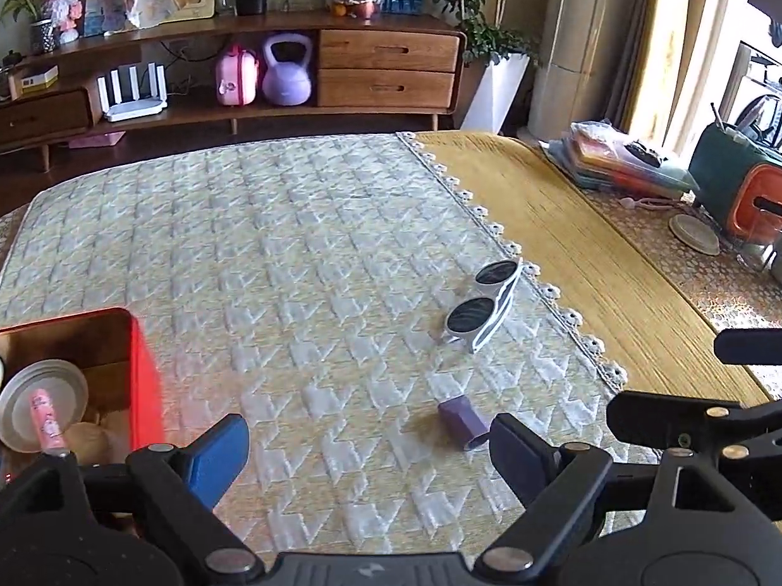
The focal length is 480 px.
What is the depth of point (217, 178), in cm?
52.6
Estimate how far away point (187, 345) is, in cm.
34.2
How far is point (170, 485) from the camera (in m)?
0.079
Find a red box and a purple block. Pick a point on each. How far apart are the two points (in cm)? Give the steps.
Red box: at (102, 341), depth: about 29.0 cm
Purple block: at (468, 430), depth: about 28.8 cm
Gap across the image: about 25.2 cm
Depth gap = 29.0 - 28.8 = 0.2 cm
Total distance = sqrt(gap across the image^2 + depth gap^2) = sqrt(25.2^2 + 0.2^2) = 25.2 cm
